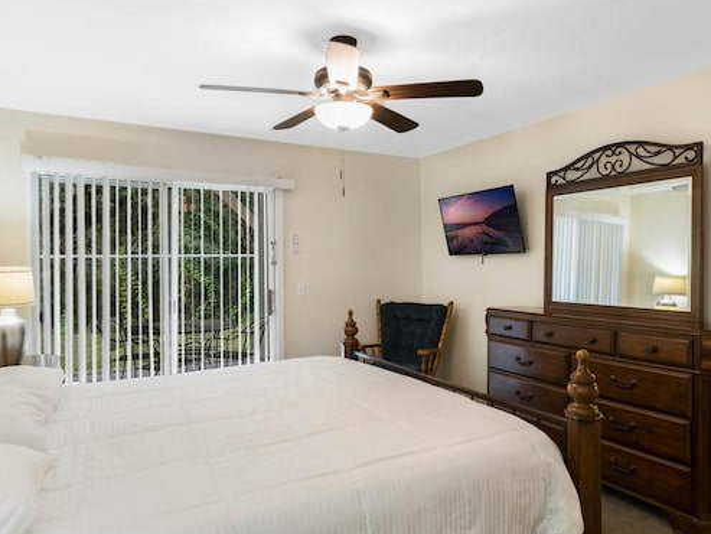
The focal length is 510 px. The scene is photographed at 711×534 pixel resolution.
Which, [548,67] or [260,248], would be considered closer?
[548,67]

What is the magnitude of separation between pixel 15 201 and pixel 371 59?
269 cm

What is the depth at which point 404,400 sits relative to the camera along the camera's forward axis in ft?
7.37

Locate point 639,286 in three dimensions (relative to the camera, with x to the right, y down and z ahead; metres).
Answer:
(1.72, 0.12, 2.96)

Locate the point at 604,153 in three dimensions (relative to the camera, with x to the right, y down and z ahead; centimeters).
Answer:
(165, -75, 324)

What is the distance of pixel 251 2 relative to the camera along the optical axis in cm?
209

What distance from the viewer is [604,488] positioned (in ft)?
9.99

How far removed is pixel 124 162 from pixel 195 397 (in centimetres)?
230

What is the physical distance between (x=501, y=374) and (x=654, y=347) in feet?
3.93

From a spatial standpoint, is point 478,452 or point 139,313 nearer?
point 478,452

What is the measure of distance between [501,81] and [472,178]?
5.23ft

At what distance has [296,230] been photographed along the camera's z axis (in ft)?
15.0

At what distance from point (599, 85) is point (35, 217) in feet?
12.7

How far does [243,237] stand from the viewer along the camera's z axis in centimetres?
441

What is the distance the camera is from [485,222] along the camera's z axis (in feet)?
13.8

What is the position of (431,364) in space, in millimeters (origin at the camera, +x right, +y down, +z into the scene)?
(673, 847, 4419)

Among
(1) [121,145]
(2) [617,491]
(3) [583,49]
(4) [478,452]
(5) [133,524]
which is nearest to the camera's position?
(5) [133,524]

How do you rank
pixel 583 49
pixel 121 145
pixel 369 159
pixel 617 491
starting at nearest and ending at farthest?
pixel 583 49 → pixel 617 491 → pixel 121 145 → pixel 369 159

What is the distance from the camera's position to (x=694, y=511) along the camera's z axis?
7.95 ft

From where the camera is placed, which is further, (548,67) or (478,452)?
(548,67)

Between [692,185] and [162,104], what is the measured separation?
131 inches

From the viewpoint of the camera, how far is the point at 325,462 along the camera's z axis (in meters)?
1.59

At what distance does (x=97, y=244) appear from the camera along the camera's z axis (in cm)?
389
